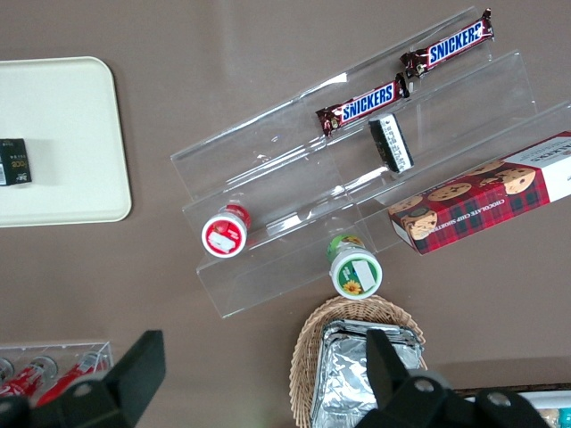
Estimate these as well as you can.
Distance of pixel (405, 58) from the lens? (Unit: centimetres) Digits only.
48.2
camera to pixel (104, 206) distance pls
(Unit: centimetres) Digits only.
58.1
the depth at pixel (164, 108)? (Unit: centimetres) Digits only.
54.6
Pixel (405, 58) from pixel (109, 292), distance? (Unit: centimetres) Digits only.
60.2
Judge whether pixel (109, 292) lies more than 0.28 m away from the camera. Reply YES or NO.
YES.
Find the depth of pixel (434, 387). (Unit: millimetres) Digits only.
99
